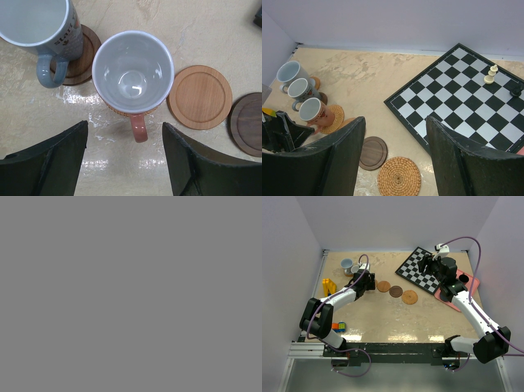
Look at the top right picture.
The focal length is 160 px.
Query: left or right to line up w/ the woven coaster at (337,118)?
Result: Should be left.
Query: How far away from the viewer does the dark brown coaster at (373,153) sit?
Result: I'd say 43.0 cm.
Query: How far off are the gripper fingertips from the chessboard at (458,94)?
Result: 33.8 cm.
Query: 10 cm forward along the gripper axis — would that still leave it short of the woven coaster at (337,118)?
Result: Yes
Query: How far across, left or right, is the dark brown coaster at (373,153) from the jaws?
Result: 6.0 cm to the left, approximately.
